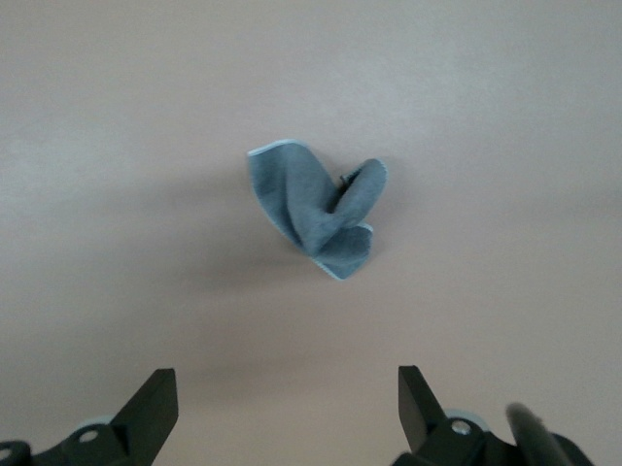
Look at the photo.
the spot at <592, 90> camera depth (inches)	16.1
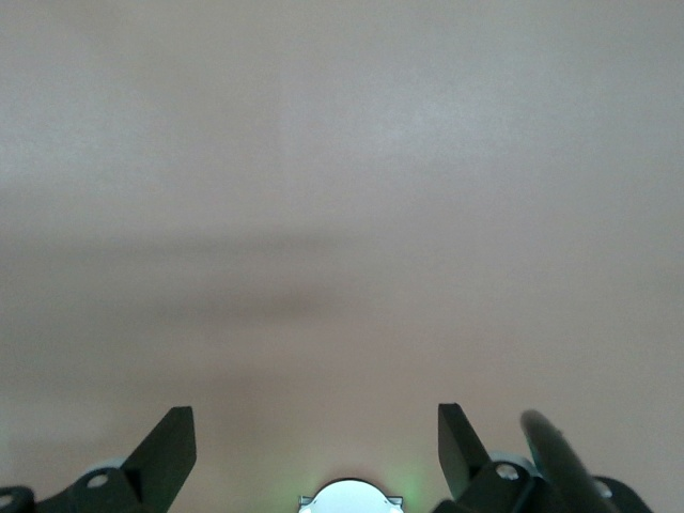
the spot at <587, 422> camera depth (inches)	27.7
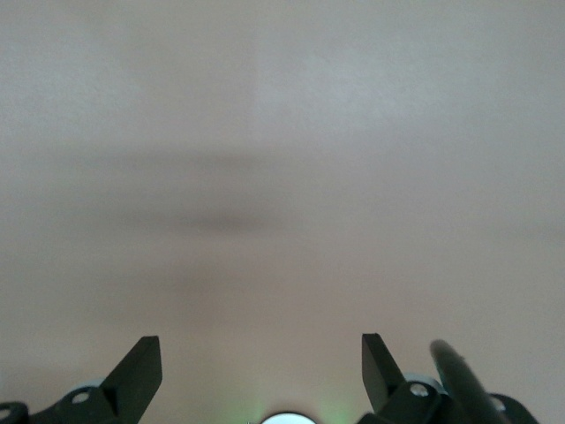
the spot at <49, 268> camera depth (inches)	25.5
